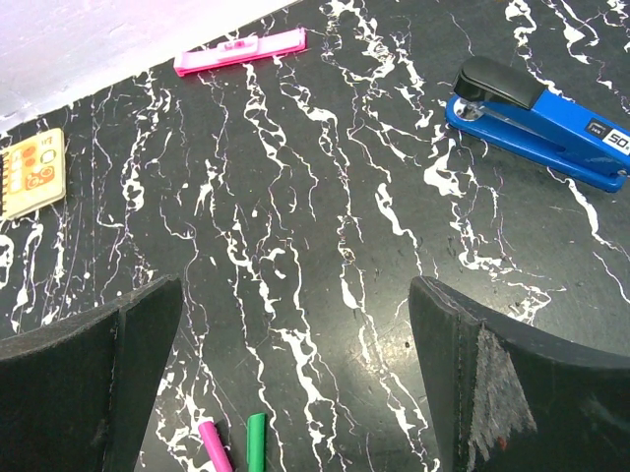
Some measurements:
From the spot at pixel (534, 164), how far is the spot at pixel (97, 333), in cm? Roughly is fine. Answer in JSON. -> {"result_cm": 34}
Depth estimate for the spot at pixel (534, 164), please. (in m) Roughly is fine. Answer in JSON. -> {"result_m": 0.32}
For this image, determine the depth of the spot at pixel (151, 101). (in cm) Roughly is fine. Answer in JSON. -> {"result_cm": 46}
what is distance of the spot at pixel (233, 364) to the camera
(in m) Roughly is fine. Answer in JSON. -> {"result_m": 0.32}
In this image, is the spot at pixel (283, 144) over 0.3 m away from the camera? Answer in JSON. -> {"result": true}
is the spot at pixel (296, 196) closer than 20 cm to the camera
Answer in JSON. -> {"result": false}
